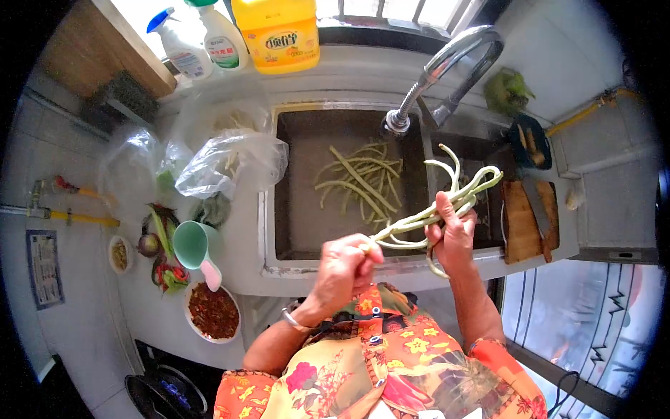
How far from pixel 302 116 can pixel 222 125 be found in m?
0.243

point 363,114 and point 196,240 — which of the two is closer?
point 196,240

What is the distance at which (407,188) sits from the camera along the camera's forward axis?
64.1 centimetres

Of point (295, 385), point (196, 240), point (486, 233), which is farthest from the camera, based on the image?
point (486, 233)

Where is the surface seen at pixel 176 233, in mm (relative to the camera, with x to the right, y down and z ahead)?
(-341, 47, 384)

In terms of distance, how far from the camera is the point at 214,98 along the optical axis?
470 millimetres

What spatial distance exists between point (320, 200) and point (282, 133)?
0.767 ft

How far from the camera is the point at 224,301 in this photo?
44.6 centimetres

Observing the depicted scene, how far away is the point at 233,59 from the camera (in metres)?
0.386

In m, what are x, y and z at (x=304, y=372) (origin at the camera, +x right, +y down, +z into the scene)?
(-0.034, 0.175, 0.189)

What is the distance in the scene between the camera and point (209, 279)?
0.348 m

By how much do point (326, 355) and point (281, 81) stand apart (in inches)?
23.47

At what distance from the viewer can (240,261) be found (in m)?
0.480

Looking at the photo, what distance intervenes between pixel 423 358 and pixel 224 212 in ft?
1.585

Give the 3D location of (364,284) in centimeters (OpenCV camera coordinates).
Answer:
(3.7, 9.4, 26.5)

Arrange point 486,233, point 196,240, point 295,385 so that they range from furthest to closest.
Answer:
point 486,233
point 196,240
point 295,385

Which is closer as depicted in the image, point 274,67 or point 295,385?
point 295,385

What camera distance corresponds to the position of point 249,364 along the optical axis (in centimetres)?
26.1

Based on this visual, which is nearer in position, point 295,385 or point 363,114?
point 295,385

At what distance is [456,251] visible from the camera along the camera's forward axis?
10.43 inches

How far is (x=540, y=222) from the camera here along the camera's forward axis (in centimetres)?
45.4

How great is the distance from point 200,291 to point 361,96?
647mm

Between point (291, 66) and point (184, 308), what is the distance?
640mm
